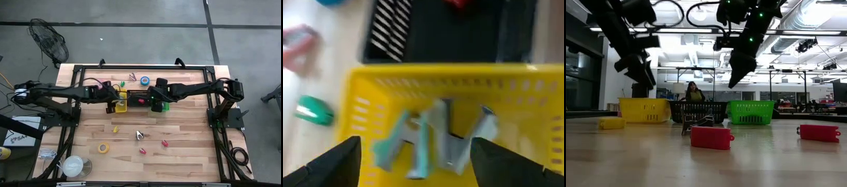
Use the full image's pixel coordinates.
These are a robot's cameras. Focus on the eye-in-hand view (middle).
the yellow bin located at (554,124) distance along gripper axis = 2.1 inches
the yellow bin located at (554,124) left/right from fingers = right: 3.9 inches
